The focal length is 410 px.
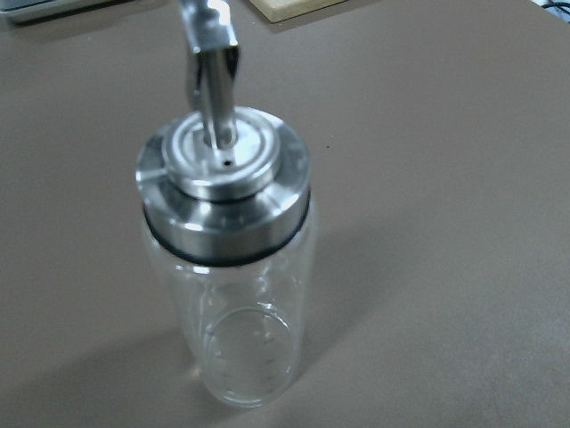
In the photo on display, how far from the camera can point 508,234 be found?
11.81 inches

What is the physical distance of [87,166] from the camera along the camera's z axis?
1.117 ft

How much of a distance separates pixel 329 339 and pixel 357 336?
1.8cm

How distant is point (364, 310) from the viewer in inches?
10.50

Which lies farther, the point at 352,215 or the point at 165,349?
the point at 352,215

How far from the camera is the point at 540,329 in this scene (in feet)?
0.85

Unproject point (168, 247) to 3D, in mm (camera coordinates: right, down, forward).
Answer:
(-33, 10, 117)

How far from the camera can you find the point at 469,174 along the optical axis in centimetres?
33.4

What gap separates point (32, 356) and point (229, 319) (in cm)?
18.3

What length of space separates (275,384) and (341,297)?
7.9cm

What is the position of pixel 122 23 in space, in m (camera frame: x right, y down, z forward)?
(-0.186, -0.214, 0.466)

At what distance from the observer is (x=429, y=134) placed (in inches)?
14.21

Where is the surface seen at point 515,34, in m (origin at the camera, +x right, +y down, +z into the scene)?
(0.252, -0.196, 0.451)

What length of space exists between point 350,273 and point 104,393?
0.550 ft

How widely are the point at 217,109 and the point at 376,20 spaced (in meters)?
0.43

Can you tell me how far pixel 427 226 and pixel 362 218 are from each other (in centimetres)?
4.8

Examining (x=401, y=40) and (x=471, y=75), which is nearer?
(x=471, y=75)

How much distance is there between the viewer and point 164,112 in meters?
0.38

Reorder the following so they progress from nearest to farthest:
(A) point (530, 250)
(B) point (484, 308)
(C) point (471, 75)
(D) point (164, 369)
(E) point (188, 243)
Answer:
(E) point (188, 243), (D) point (164, 369), (B) point (484, 308), (A) point (530, 250), (C) point (471, 75)

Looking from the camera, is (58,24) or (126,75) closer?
(126,75)

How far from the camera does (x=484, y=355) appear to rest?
25.0 cm

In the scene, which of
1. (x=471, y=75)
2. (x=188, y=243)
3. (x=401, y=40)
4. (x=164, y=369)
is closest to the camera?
(x=188, y=243)

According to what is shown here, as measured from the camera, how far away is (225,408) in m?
0.23
